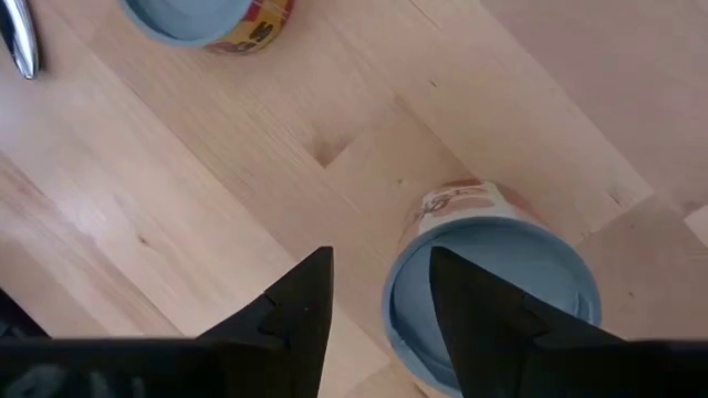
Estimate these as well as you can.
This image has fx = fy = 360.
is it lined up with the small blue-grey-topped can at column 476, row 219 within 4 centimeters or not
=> yes
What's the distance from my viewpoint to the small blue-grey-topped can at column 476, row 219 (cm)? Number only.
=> 10.5
